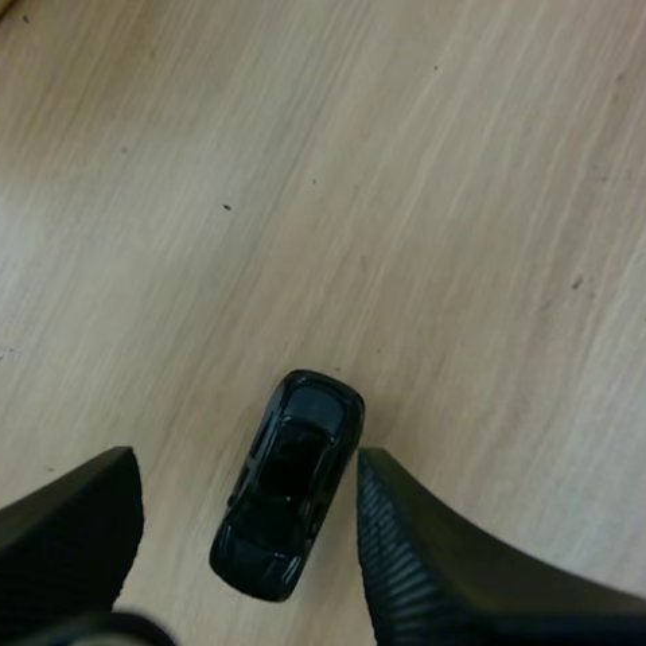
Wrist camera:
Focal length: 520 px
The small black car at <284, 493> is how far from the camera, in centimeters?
14.6 cm
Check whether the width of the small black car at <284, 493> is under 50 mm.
yes
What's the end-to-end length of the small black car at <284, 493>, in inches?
2.6 in
